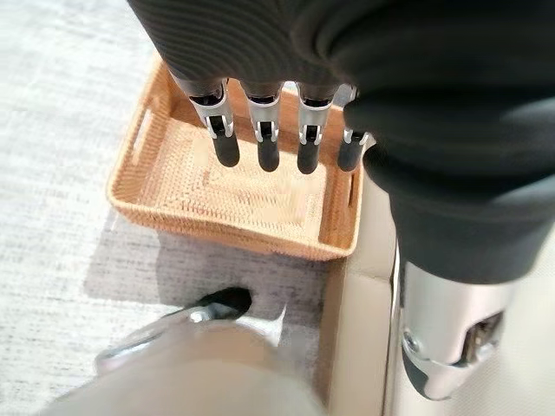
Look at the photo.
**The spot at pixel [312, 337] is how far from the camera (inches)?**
25 in.

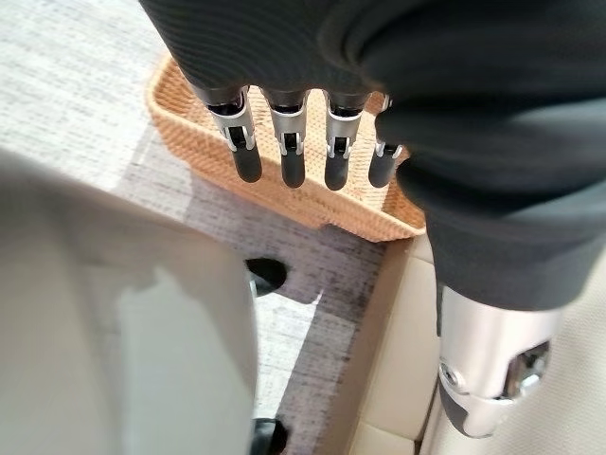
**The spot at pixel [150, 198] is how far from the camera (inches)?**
21 in.

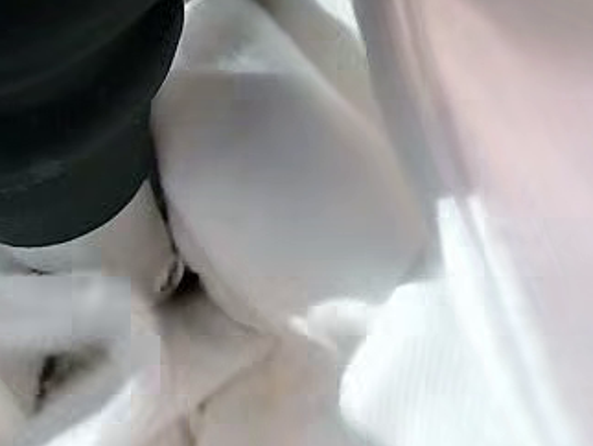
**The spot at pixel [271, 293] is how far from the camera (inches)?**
3 in.

